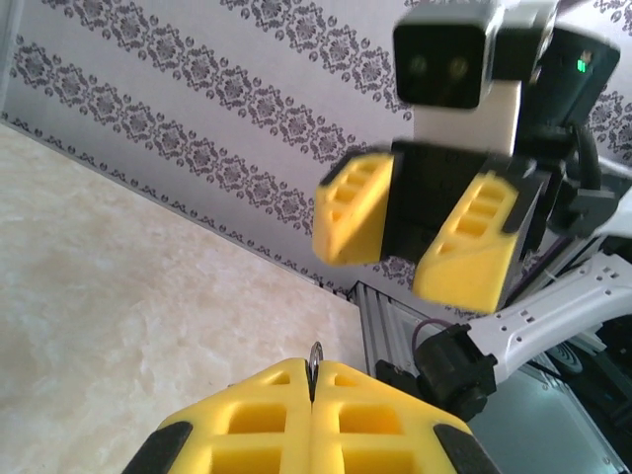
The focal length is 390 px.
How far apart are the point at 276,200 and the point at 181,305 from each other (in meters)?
0.30

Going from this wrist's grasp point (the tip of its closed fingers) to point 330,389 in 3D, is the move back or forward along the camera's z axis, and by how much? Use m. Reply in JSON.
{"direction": "back", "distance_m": 0.018}

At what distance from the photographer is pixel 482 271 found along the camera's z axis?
141 millimetres

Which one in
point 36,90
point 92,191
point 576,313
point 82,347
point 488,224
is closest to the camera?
point 488,224

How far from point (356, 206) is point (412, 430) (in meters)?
0.12

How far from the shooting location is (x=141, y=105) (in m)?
0.65

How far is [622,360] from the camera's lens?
2777 mm

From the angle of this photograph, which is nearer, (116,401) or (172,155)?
(116,401)

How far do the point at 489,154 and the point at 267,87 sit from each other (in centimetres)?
51.2

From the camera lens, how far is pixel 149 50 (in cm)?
61.1

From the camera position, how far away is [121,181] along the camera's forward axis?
0.71 m

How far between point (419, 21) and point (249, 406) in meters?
0.17

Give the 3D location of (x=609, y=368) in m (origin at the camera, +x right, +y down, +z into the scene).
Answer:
(2.198, 0.941, 2.810)

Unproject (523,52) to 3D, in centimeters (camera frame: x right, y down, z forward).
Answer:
(8.9, -7.8, 16.0)

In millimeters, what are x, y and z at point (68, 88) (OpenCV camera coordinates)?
(-402, -254, 642)

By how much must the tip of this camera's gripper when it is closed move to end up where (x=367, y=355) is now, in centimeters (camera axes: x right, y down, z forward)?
(8.8, 14.1, 49.5)

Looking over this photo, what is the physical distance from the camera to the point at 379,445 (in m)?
0.06

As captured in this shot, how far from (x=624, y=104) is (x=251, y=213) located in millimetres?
645

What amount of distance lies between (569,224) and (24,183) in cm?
60.3

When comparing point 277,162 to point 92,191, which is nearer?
point 92,191

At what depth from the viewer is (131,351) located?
0.39 meters

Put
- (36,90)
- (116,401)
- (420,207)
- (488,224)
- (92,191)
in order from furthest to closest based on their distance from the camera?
(36,90)
(92,191)
(116,401)
(420,207)
(488,224)

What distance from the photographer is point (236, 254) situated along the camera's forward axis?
0.63 m

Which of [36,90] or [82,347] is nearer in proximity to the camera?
[82,347]

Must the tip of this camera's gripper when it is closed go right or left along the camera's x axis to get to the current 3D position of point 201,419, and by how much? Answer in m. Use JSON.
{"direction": "left", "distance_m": 0.019}

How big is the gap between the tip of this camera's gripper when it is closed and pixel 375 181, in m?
0.11

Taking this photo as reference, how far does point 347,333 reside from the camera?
61.2 centimetres
